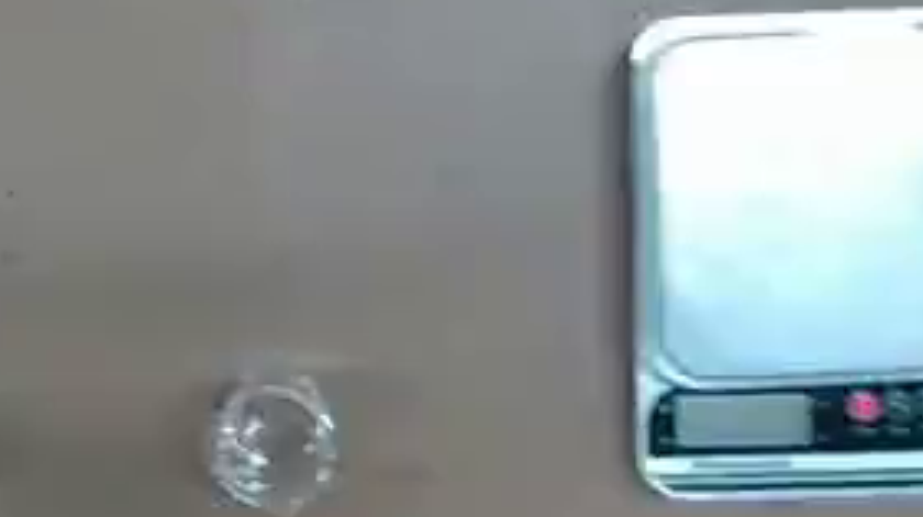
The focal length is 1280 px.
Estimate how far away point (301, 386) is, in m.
0.56
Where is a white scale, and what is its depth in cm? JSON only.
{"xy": [819, 153], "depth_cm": 51.3}
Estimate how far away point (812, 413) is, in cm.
53.5
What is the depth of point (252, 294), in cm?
56.1
